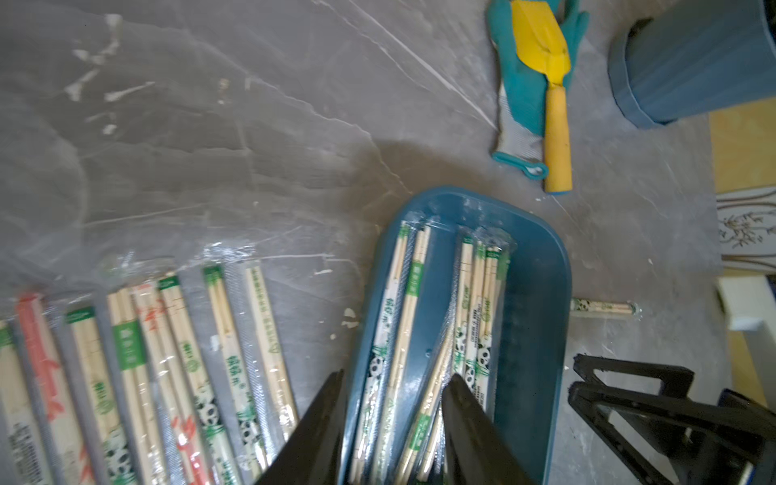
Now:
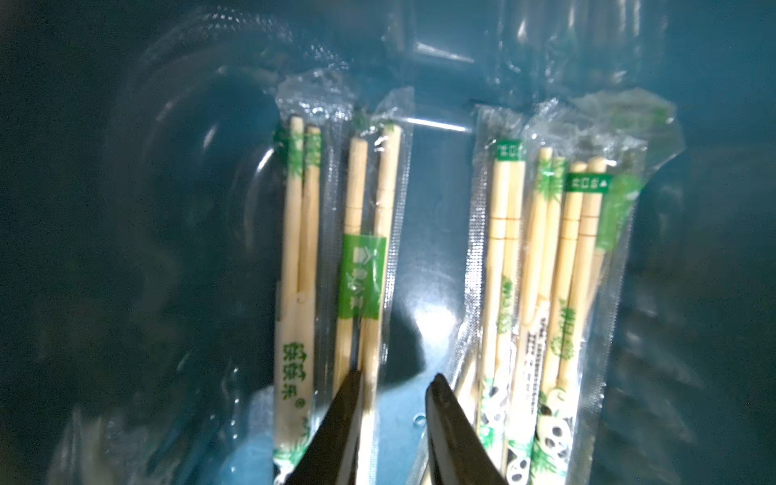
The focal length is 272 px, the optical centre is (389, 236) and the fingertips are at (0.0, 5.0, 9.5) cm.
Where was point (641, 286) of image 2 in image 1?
[516, 298]
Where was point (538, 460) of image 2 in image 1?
[477, 370]
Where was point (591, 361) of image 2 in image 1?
[496, 325]
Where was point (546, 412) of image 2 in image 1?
[480, 346]
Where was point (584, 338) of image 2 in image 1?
[494, 314]
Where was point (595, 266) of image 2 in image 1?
[496, 286]
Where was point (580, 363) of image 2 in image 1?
[492, 325]
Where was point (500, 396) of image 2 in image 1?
[463, 337]
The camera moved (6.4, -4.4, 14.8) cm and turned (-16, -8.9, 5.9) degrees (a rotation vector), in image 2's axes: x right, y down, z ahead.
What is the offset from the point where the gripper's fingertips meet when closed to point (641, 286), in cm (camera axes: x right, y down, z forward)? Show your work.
Same point in image 1: (516, 298)
Lens distortion: small
Corrected for the turn = (516, 298) rotated by (16, 8.9, -5.9) degrees = (571, 206)
Disparity in y = 206 - 286 = -80 px
Pixels from centre = 206 - 236 = -30 px
Depth = (focal length * move down - pixels from centre * move ahead) / disparity = (272 * (-4.4) - (-30) * 14.8) / (-80) = (-1196.8 - (-444)) / (-80) = -752.8 / (-80) = 9.4 cm
Right of the camera = (x - centre x) * depth / focal length = (641 - 389) * 9.4 / 272 = 8.7 cm
Down from the camera = (y - centre y) * depth / focal length = (286 - 236) * 9.4 / 272 = 1.7 cm
Offset = (right, down, depth) - fingertips = (8.7, 1.7, 9.4) - (0.0, 5.0, 9.5) = (8.7, -3.3, -0.1) cm
Would closing now pinch that exact spot? no
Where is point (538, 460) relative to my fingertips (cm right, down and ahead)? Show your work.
Same point in image 1: (477, 370)
Lens distortion: small
Corrected for the turn = (477, 370) rotated by (16, 8.9, -5.9) degrees = (526, 279)
Disparity in y = 279 - 460 = -181 px
Pixels from centre = 279 - 236 = 43 px
Depth = (focal length * move down - pixels from centre * move ahead) / disparity = (272 * (-4.4) - 43 * 14.8) / (-181) = (-1196.8 - 636.4) / (-181) = -1833.2 / (-181) = 10.1 cm
Right of the camera ≈ 5.5 cm
Down from the camera ≈ 7.8 cm
Offset = (right, down, depth) - fingertips = (5.5, 7.8, 10.1) - (0.0, 5.0, 9.5) = (5.5, 2.8, 0.6) cm
Would closing now pinch that exact spot? no
